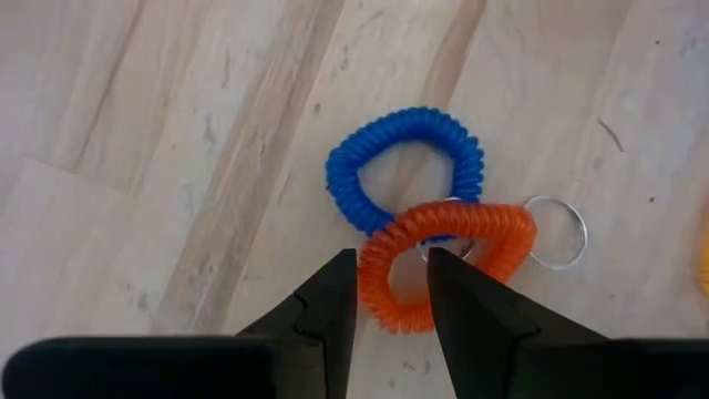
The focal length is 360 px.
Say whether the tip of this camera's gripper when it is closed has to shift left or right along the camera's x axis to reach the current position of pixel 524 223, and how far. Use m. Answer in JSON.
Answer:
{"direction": "right", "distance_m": 0.043}

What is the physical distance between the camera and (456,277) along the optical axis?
0.08m

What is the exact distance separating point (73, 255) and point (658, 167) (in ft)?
0.69

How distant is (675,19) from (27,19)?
237 mm

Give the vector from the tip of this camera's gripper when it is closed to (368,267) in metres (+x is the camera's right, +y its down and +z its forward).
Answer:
(-0.007, 0.003, 0.004)

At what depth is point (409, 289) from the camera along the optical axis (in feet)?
0.40

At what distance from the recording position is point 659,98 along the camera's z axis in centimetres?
12.1

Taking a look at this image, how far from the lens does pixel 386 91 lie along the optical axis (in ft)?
0.42

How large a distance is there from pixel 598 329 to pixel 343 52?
0.428 ft

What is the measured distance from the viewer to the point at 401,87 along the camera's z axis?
0.417ft

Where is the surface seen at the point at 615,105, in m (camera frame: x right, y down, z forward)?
(0.089, -0.033, 0.122)

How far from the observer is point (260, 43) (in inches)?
5.14

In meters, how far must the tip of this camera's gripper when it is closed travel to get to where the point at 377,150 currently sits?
0.04

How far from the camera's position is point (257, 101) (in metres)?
0.13

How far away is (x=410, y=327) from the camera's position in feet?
0.38

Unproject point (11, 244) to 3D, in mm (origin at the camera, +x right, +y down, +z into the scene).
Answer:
(-131, 17, 135)

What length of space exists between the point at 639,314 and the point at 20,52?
245 millimetres

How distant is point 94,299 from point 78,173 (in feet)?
0.16

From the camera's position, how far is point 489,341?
0.218 ft

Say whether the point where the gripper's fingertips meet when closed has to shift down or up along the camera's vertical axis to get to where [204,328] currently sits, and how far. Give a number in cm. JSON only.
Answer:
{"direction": "down", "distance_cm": 2.8}

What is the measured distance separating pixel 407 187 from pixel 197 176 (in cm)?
7.6

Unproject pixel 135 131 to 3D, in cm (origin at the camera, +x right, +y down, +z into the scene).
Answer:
(-8.2, -2.6, 13.3)
